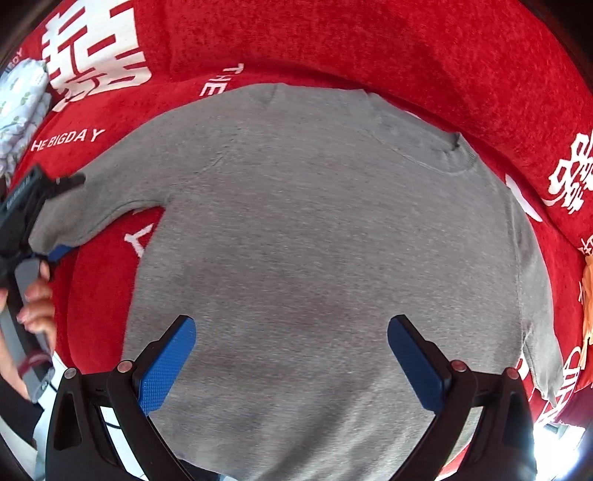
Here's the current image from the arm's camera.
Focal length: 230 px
less depth (the spot at x=213, y=300 vs the spot at x=158, y=96): The spot at x=213, y=300
distance camera to the spot at x=363, y=436: 13.6 cm
more distant of the spot at x=135, y=91 / the spot at x=403, y=377: The spot at x=135, y=91
the spot at x=208, y=189 z-depth: 17.8 cm
range the spot at x=476, y=246 to the spot at x=158, y=96: 45.6 cm
